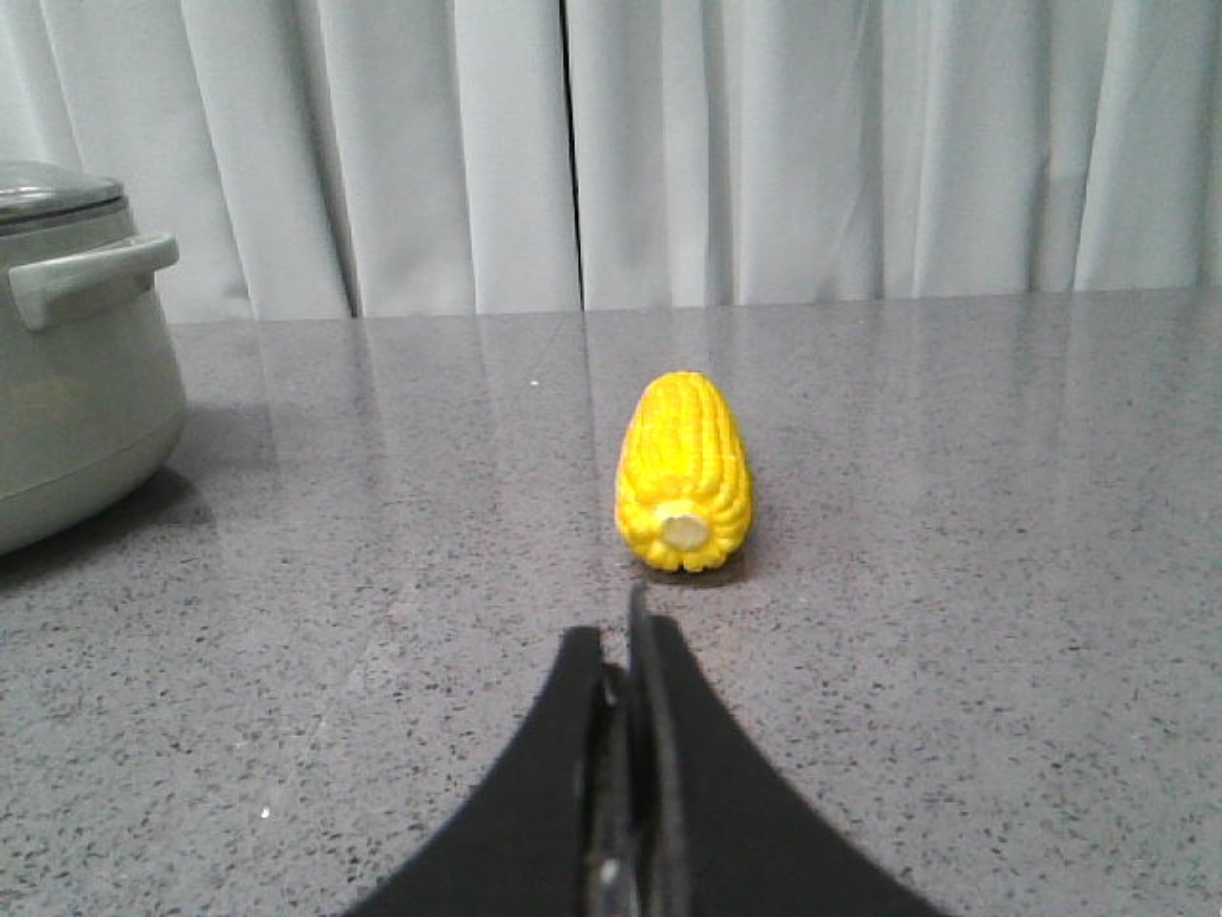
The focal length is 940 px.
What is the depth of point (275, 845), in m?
0.239
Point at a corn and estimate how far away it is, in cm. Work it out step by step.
Position in the image: (686, 474)
Edges: (617, 471), (751, 471)
Span in pixels = 751 - 617 = 134 px
True span ≈ 5.1 cm
Depth = focal length · true span / span in pixels = 940 · 5.1 / 134 = 35.8 cm
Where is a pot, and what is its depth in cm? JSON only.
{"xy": [77, 365], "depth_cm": 38.7}
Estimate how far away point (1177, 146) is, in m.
0.695
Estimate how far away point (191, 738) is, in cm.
28.1
